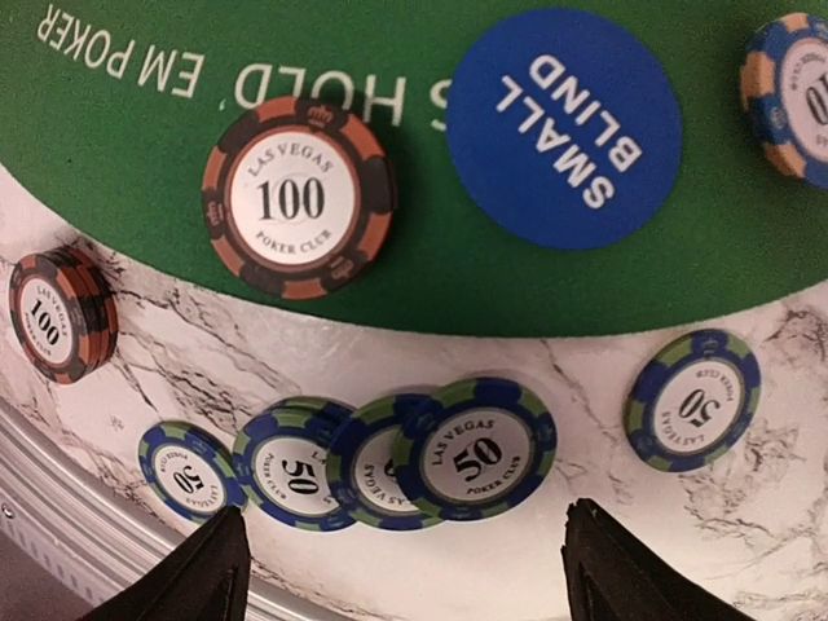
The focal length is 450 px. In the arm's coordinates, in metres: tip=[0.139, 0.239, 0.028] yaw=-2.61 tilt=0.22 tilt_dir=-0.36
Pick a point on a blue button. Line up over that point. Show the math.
Blue button: at (564, 113)
Going straight down, the gripper lands at: (415, 498)
Offset right in the image ≈ 0.029 m
Offset up in the image ≈ 0.090 m
Image right, in the arm's axes = (cos(yaw), sin(yaw)) = (cos(-2.61), sin(-2.61)) = (-0.862, -0.507)
Image up, in the arm's axes = (-sin(yaw), cos(yaw)) = (0.507, -0.862)
Move = offset right × image right + offset up × image up = 0.029 × (-0.862, -0.507) + 0.090 × (0.507, -0.862) = (0.021, -0.092) m
Goal = tip + move = (0.139, 0.239) + (0.021, -0.092) = (0.160, 0.147) m
Length of the move = √(0.021² + (-0.092)²) = 0.094 m
Lined up to begin with (within 0.02 m)? 0.094 ≥ 0.02, so no
